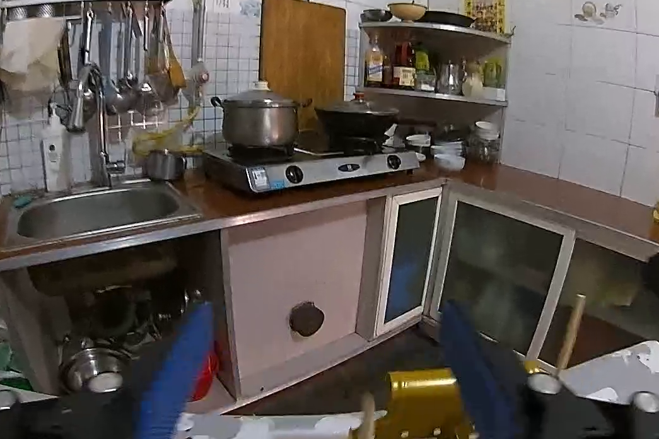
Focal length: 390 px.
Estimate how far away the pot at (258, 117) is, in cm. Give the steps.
True size: about 25.0 cm
Edges: (222, 130), (299, 105)
Size in the image = sqrt((299 - 222)^2 + (130 - 105)^2) = 81 px
Depth = focal length * true size / size in the image = 390 * 25.0 / 81 = 120.4 cm
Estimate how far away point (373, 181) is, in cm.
129.6
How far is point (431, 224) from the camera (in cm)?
147.8
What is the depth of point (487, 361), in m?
0.090
